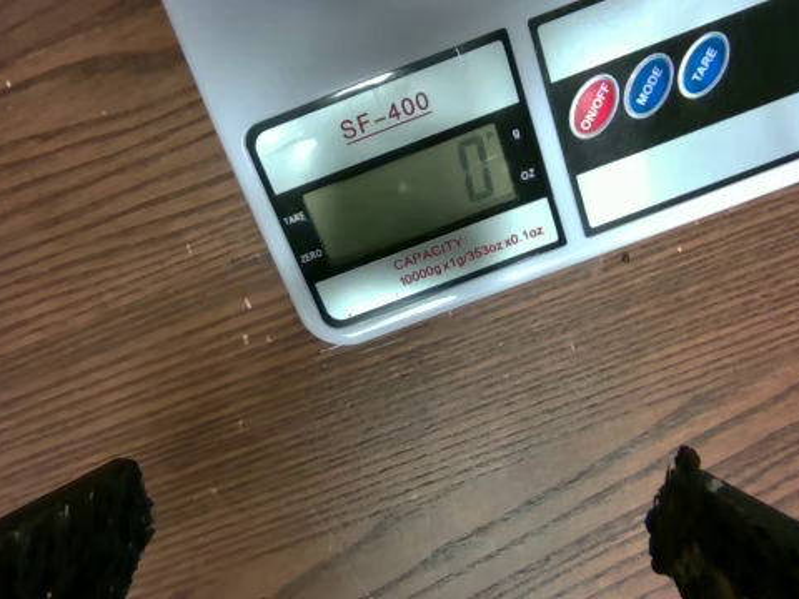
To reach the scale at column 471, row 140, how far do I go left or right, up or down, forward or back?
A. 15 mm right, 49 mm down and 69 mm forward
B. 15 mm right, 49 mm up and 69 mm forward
B
